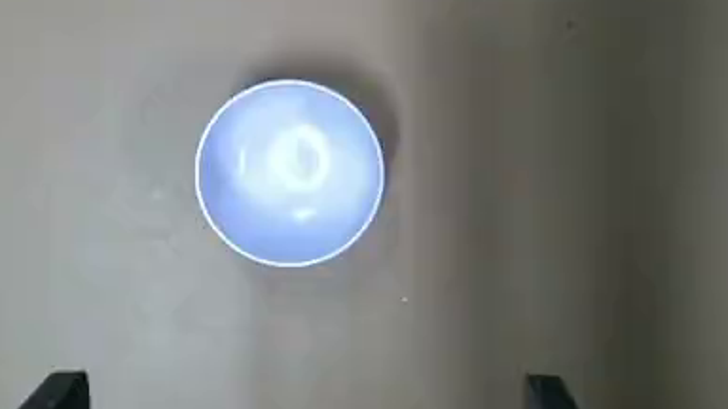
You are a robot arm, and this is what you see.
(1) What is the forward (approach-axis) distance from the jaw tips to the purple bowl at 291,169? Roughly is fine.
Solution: Approx. 411 mm.
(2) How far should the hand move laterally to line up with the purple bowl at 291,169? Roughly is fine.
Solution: Left: 44 mm.
